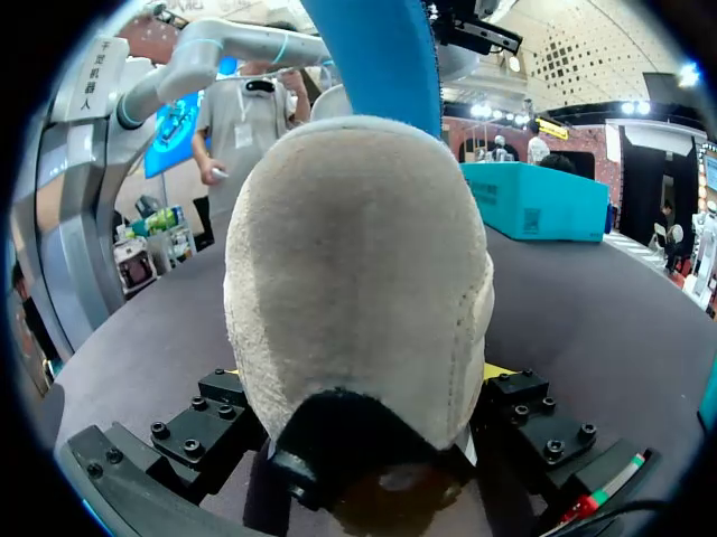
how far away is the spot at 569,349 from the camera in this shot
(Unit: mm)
roughly 127mm
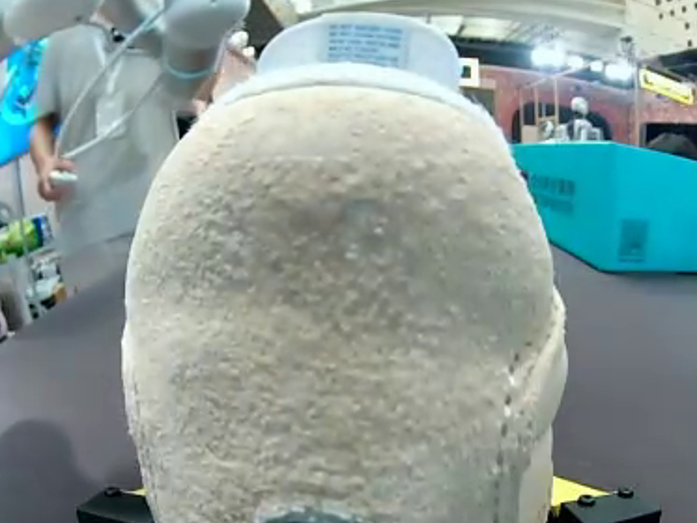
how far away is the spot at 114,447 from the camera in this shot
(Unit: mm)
roughly 151mm
